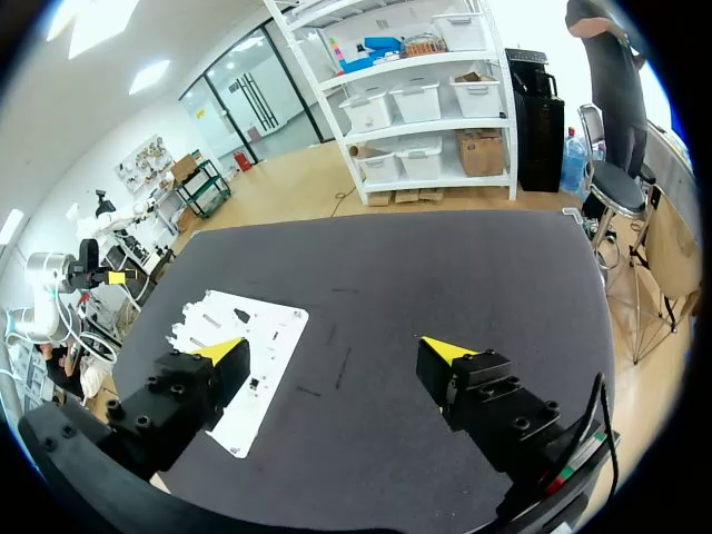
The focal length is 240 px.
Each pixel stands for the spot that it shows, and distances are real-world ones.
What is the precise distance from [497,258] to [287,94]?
128.59 inches

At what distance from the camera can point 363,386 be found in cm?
25.5

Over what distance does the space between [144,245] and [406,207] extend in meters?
3.68

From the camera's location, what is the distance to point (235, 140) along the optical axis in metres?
3.22

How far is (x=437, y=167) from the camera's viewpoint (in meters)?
1.27

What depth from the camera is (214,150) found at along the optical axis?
3454mm

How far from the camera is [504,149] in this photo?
1033mm

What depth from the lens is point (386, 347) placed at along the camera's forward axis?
0.28 m

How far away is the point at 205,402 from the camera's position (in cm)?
6.0

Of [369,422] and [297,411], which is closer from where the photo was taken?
[369,422]

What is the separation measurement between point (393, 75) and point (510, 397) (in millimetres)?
1749

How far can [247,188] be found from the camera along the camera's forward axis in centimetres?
295.5

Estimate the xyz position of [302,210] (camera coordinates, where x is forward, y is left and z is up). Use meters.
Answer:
(1.938, 0.345, 0.414)

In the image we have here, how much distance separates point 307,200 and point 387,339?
187.3cm

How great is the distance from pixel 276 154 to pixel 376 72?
8.985 feet

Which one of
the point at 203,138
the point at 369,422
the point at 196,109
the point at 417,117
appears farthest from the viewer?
the point at 203,138

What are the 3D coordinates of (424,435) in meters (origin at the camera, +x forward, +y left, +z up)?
(0.189, -0.087, -0.188)

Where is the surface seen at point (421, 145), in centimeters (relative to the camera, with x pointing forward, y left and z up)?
(127.2, -47.9, 70.6)

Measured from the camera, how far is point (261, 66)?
218.9 cm

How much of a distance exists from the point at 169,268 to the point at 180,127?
3.76 metres

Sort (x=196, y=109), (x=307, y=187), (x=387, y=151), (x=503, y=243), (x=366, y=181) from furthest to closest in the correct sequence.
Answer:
(x=196, y=109)
(x=307, y=187)
(x=366, y=181)
(x=387, y=151)
(x=503, y=243)

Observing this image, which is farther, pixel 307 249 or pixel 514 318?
pixel 307 249

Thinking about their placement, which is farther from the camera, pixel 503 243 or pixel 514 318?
pixel 503 243
